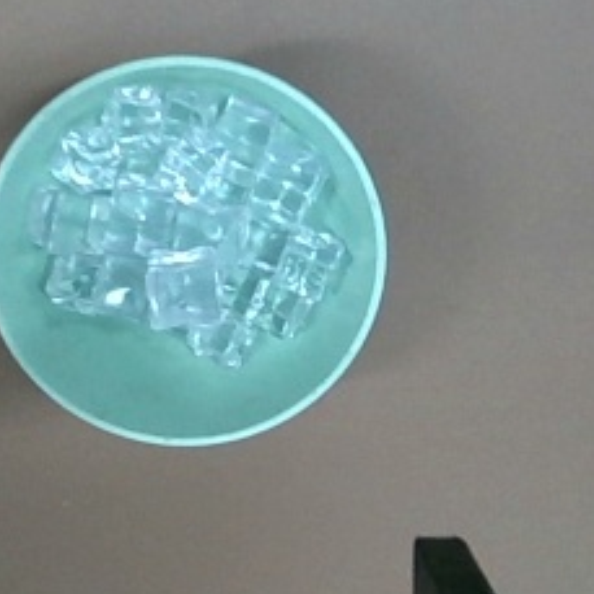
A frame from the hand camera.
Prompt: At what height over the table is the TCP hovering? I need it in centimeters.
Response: ~22.9 cm.

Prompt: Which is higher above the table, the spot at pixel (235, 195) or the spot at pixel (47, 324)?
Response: The spot at pixel (47, 324).

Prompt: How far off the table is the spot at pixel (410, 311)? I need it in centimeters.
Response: ~0.0 cm.

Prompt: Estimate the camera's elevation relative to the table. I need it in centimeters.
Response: ~37.5 cm.

